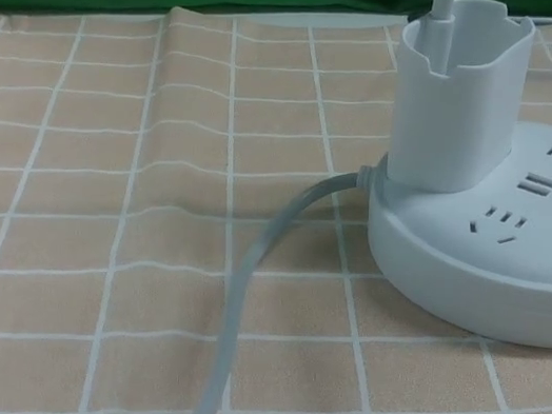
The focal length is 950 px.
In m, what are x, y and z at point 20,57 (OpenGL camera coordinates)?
(-0.141, 0.083, -0.540)

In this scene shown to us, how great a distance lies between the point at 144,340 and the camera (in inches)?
13.67

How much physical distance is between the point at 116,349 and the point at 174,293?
3.8 cm

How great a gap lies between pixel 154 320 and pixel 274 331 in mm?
45

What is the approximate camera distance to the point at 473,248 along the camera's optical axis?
1.140 ft

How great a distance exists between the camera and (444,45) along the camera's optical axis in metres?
0.354

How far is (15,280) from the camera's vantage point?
37.5cm

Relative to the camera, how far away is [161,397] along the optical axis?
32.3 centimetres

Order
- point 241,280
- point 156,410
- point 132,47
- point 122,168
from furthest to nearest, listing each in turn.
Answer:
point 132,47
point 122,168
point 241,280
point 156,410

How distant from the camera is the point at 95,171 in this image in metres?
0.444

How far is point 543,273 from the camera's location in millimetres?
337

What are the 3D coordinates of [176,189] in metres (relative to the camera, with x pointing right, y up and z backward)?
(-0.045, 0.008, -0.433)

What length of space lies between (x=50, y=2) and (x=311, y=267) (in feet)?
0.972

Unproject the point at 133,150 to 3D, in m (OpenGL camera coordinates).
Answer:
(-0.068, 0.027, -0.461)

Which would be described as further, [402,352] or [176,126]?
[176,126]

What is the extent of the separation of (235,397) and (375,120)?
212 mm

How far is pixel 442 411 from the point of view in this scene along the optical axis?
321 mm

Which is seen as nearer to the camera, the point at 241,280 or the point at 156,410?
the point at 156,410

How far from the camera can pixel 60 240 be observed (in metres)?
0.397

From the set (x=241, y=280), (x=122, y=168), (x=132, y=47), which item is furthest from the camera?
(x=132, y=47)

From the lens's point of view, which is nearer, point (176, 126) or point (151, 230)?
point (151, 230)

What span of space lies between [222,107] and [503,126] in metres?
0.169
